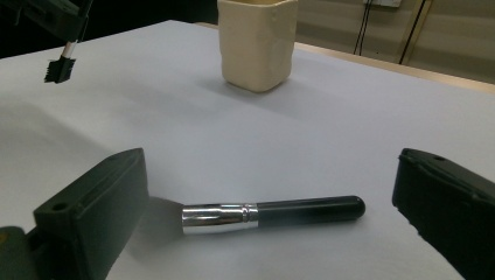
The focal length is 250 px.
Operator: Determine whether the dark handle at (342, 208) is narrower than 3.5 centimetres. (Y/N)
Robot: Y.
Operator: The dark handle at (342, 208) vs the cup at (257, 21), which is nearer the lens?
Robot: The nearer one is the dark handle.
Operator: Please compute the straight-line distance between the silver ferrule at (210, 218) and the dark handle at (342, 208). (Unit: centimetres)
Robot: They're about 9.2 centimetres apart.
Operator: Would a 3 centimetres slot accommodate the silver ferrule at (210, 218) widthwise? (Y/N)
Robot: Y.
